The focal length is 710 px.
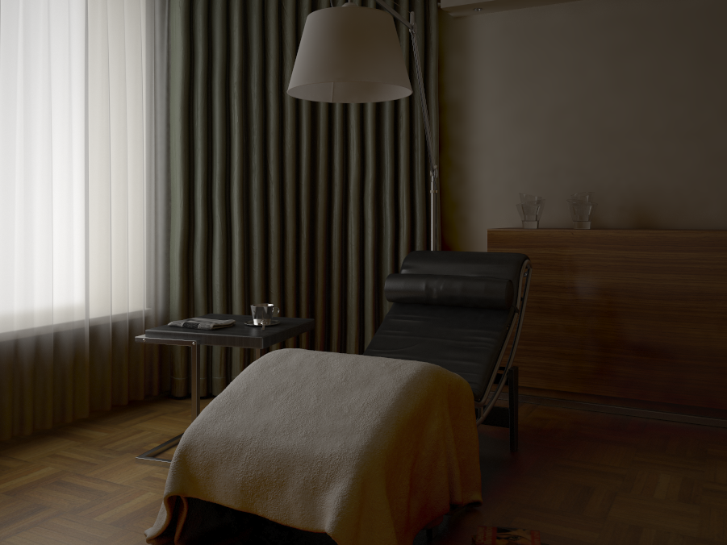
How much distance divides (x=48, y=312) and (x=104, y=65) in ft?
3.88

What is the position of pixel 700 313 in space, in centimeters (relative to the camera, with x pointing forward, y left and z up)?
(334, -155, -18)

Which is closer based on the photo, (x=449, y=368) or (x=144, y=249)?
(x=449, y=368)

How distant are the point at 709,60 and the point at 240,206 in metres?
2.55

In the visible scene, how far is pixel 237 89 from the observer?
12.1 feet

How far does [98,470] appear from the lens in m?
2.76

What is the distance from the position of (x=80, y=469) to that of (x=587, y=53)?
127 inches

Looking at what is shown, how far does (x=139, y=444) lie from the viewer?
10.1 ft

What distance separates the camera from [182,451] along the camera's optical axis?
2.05 metres

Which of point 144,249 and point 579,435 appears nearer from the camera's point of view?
point 579,435

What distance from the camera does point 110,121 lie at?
3381mm

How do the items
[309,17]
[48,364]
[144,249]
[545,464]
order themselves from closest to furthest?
[309,17] < [545,464] < [48,364] < [144,249]

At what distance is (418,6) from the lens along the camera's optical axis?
4.02 meters

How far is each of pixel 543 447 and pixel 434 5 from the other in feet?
8.24

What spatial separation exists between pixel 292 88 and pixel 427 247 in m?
1.92

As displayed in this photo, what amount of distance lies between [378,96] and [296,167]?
4.33 feet

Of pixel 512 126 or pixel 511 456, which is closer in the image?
pixel 511 456

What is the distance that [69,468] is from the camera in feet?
9.11

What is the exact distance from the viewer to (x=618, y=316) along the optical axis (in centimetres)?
351

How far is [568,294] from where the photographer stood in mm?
3607

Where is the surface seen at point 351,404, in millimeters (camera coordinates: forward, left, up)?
(2037, 34, -368)

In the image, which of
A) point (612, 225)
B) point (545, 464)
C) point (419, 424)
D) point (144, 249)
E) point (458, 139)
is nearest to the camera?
point (419, 424)

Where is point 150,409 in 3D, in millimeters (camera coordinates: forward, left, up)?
(3596, 1061, -681)
